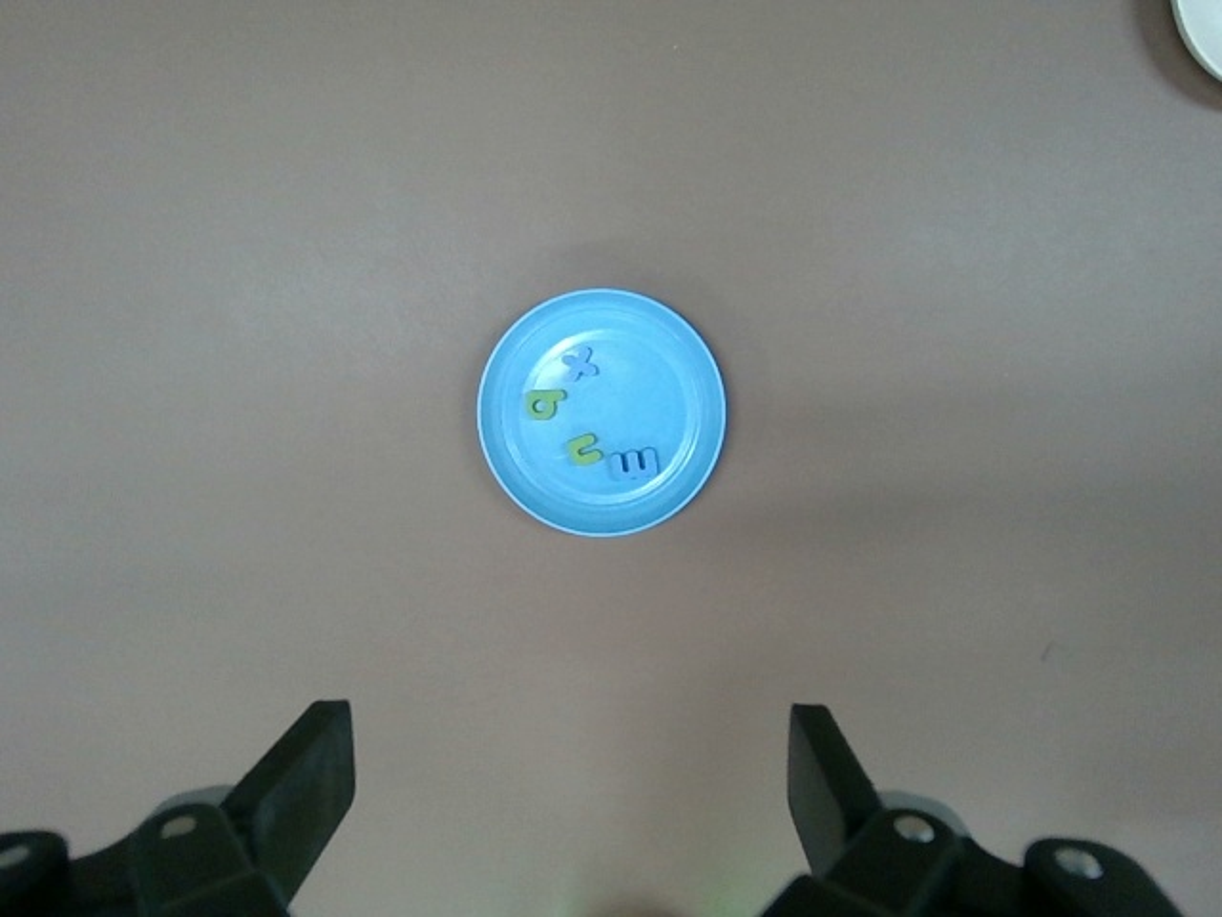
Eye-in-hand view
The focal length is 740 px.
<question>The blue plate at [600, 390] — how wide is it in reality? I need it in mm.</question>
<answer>199 mm.</answer>
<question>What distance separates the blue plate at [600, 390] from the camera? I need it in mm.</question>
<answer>612 mm.</answer>
